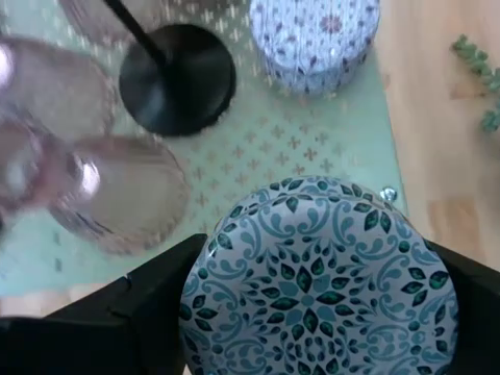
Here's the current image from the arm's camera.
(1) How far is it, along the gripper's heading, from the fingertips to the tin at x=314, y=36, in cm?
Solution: 7.5 cm.
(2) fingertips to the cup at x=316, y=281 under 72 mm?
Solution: yes
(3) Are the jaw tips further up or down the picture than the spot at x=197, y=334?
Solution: Up.
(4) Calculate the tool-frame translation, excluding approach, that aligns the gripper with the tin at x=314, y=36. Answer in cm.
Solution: Right 0.7 cm and up 6.9 cm.
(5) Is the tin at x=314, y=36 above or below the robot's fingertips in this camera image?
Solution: Above.
